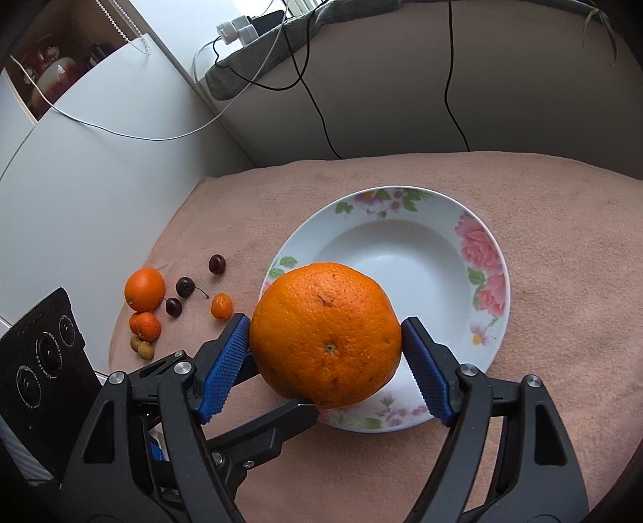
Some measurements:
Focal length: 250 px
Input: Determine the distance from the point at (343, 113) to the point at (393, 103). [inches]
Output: ~3.6 in
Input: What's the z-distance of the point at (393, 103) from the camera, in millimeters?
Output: The depth is 321 mm.
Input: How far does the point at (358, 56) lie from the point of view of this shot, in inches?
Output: I'd estimate 10.7 in.
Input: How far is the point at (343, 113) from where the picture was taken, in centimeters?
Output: Looks like 37.2 cm.
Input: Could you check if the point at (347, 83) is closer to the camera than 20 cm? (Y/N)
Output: N
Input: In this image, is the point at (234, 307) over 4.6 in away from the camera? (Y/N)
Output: Y
